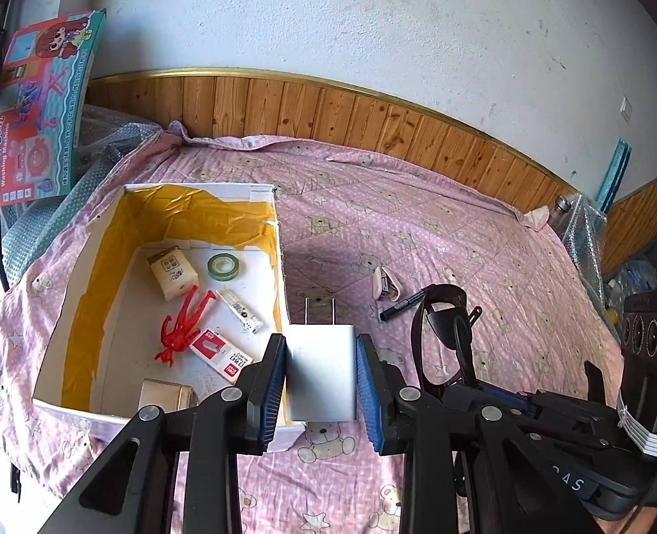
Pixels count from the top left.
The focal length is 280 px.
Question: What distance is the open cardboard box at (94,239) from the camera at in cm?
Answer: 23.7 cm

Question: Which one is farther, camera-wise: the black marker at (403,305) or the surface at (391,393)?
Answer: The black marker at (403,305)

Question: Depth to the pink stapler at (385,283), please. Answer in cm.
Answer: 43.2 cm

